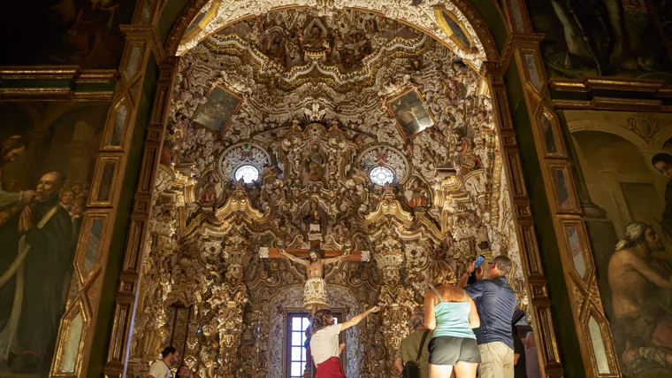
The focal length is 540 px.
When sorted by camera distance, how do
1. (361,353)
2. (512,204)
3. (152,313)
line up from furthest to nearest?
(361,353) → (152,313) → (512,204)

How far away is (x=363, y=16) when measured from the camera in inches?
573

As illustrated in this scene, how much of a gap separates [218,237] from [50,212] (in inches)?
353

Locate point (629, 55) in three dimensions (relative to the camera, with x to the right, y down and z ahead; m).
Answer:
(3.89, -1.77, 7.21)

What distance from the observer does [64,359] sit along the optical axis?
5.16m

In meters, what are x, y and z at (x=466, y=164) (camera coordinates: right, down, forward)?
(3.02, -0.57, 12.59)

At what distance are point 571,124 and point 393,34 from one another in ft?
28.0

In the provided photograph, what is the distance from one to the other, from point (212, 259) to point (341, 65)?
645 centimetres

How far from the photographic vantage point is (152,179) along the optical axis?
21.5ft

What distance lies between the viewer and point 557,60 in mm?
7129

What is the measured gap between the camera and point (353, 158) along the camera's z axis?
16125mm

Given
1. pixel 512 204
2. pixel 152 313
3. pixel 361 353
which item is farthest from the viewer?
pixel 361 353

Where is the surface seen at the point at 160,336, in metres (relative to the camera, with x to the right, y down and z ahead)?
(-3.86, 3.25, 11.95)

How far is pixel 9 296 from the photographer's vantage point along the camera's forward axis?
17.8 ft

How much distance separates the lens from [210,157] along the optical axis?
15.5 meters

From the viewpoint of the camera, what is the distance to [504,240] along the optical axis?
1128 cm

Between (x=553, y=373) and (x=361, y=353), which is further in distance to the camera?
(x=361, y=353)

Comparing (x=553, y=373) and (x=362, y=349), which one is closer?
(x=553, y=373)

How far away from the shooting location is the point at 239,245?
1473 cm

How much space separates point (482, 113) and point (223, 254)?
7.68 m

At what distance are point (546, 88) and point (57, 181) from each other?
19.4 ft

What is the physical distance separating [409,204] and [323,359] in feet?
29.6

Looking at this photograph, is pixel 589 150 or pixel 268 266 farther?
pixel 268 266
